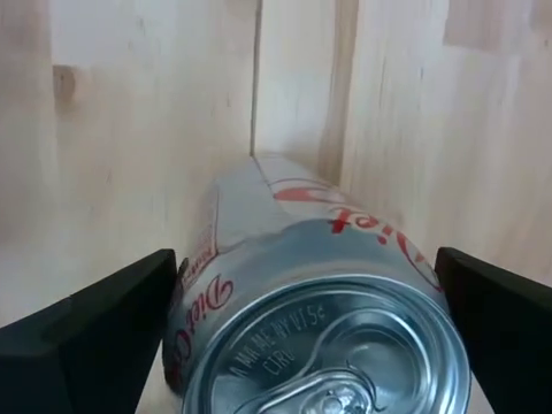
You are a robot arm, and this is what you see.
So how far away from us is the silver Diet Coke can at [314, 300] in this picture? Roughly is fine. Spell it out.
eight centimetres
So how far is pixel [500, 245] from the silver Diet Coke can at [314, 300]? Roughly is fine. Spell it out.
eighteen centimetres
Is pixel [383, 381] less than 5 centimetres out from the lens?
nope
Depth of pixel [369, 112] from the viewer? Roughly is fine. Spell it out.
eighteen centimetres
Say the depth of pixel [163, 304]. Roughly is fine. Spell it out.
ten centimetres
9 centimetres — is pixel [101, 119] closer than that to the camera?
nope
